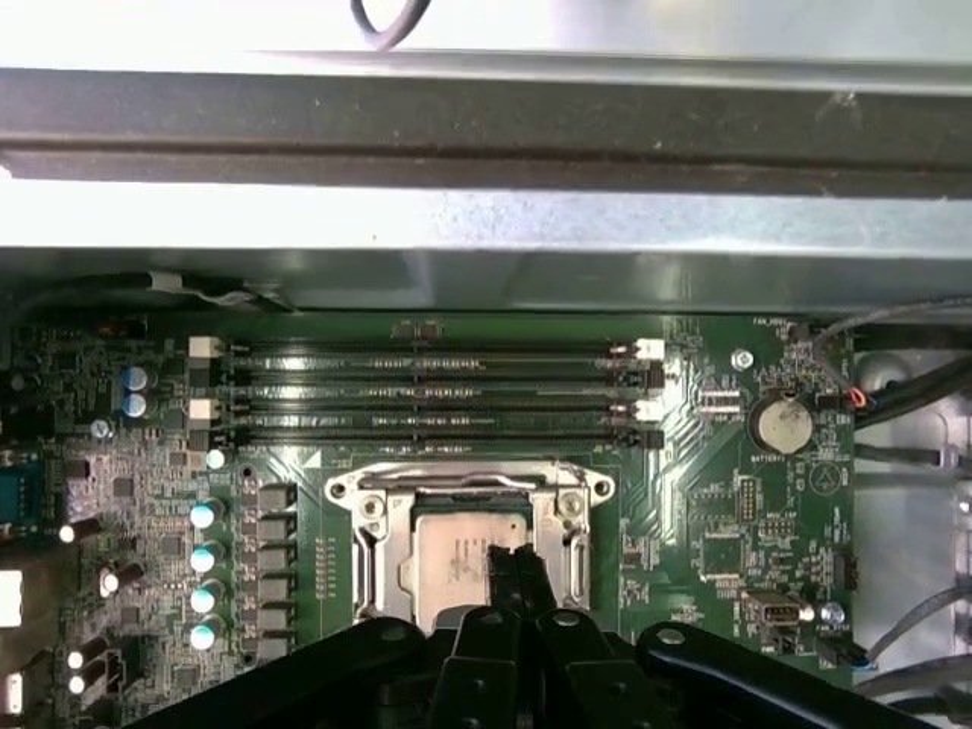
Sorting the coin battery seen at <784, 422> and the metal-framed socket by pixel x in descending order, which comes first, the coin battery seen at <784, 422> or the metal-framed socket? the coin battery
If the image were rotated 180 degrees in its own plane, which side of the coin battery seen at <784, 422> would the cpu be on, left or right? right
